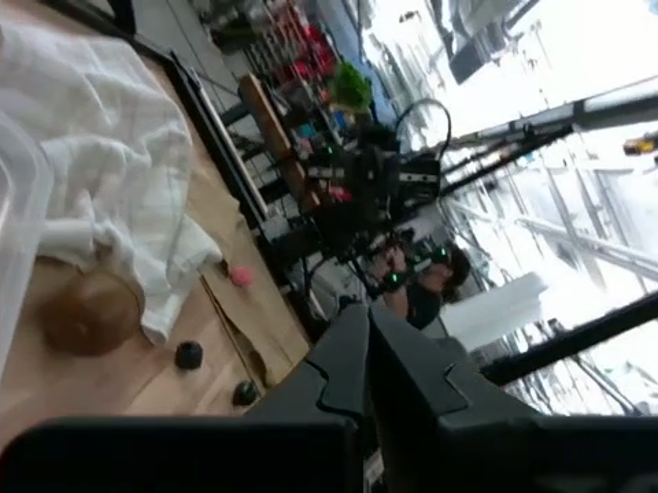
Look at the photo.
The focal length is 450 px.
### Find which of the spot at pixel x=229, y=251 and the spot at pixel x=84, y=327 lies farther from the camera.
The spot at pixel x=229, y=251.

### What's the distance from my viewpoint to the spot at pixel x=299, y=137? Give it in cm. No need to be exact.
About 213cm.

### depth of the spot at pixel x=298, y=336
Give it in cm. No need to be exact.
About 73cm.

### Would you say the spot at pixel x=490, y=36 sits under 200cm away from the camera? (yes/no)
No.

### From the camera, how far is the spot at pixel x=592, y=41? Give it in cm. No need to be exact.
About 313cm.

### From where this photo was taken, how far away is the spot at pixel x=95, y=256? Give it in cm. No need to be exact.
About 33cm.

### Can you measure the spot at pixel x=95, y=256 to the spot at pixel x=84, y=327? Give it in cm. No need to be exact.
About 9cm.

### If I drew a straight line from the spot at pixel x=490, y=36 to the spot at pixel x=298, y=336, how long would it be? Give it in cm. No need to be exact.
About 441cm.

